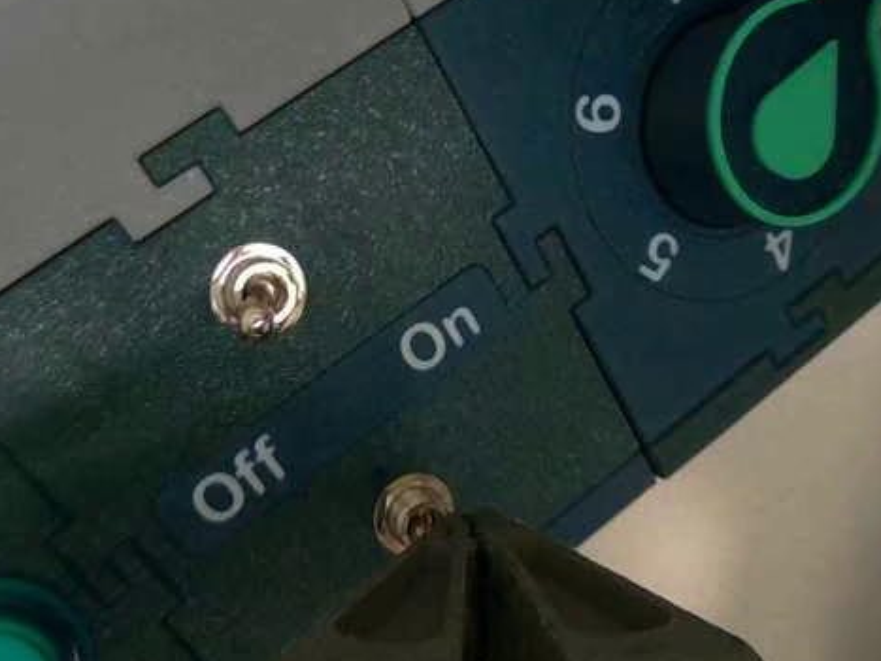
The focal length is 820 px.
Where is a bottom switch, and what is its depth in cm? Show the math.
Pixel: (408, 510)
Edge pixels: (378, 535), (440, 480)
Apparent size = sqrt((440 - 378)**2 + (535 - 480)**2) = 83 px
Physical size ~ 1.7 cm
Depth = focal length * physical size / apparent size = 820 * 1.7 / 83 = 16.8 cm
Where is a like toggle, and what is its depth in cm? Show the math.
Pixel: (255, 289)
Edge pixels: (211, 298), (307, 279)
Apparent size = sqrt((307 - 211)**2 + (298 - 279)**2) = 98 px
Physical size ~ 1.7 cm
Depth = focal length * physical size / apparent size = 820 * 1.7 / 98 = 14.2 cm
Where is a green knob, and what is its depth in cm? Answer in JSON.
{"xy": [785, 93], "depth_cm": 14.9}
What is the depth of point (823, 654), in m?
0.350
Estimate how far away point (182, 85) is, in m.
0.133
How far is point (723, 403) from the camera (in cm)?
18.6
